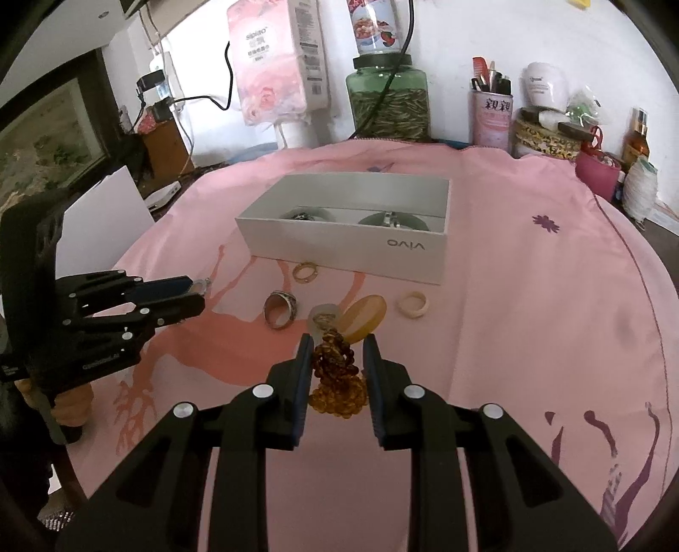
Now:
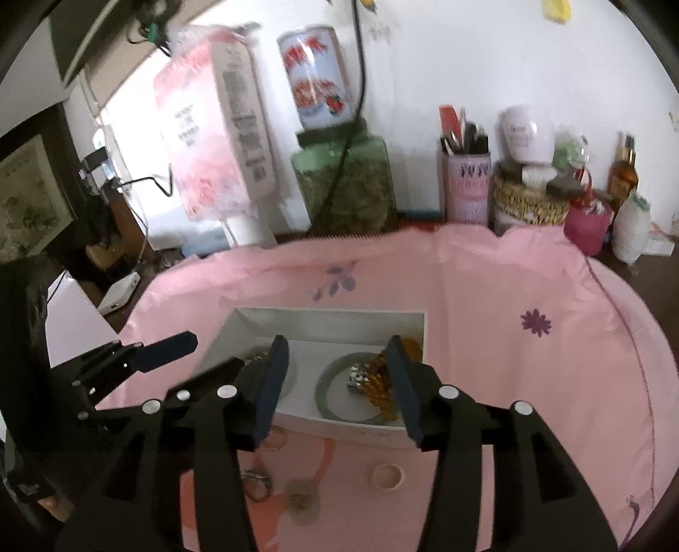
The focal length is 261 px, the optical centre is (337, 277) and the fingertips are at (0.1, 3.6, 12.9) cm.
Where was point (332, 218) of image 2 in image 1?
[376, 127]
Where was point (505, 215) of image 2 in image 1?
[523, 145]
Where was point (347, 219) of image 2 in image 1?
[389, 129]
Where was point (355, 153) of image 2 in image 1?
[400, 77]
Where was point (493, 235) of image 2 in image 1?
[511, 157]
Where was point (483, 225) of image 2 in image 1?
[503, 149]
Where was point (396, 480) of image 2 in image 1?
[421, 304]
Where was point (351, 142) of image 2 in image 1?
[398, 69]
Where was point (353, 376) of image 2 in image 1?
[387, 221]
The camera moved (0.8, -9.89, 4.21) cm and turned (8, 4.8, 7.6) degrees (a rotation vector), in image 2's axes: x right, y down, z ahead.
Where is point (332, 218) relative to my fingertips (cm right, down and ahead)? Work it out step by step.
Match in image 1: (376, 127)
Lens distortion: too large to triangulate
Depth ~ 31.4 cm
Right of the camera = (x - centre x) * depth / focal length = (332 - 337) * 31.4 / 261 = -0.6 cm
Down from the camera = (y - centre y) * depth / focal length = (218 - 277) * 31.4 / 261 = -7.1 cm
Offset = (right, down, depth) - fingertips = (-0.6, -7.1, 31.4) - (0.1, 3.6, 12.9) = (-0.7, -10.7, 18.5) cm
Between the fingers? no
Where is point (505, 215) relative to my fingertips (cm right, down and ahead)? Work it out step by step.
Match in image 1: (523, 145)
Lens distortion: too large to triangulate
Depth ~ 25.7 cm
Right of the camera ~ 20.0 cm
Down from the camera ~ -7.4 cm
Offset = (right, down, depth) - fingertips = (20.0, -7.4, 25.7) - (0.1, 3.6, 12.9) = (19.9, -11.0, 12.8) cm
Between the fingers? no
